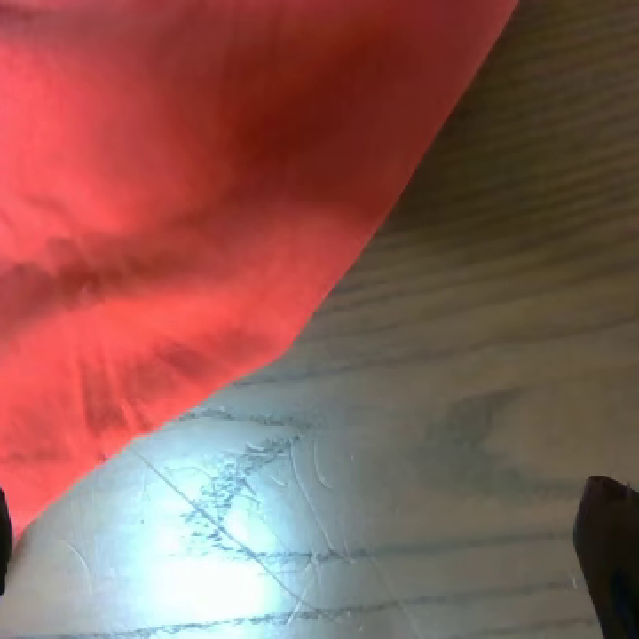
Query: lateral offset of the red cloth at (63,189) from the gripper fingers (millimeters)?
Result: Left 75 mm.
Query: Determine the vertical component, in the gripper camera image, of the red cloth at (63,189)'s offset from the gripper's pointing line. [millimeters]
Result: Up 31 mm.
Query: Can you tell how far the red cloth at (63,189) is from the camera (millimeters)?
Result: Around 191 mm.
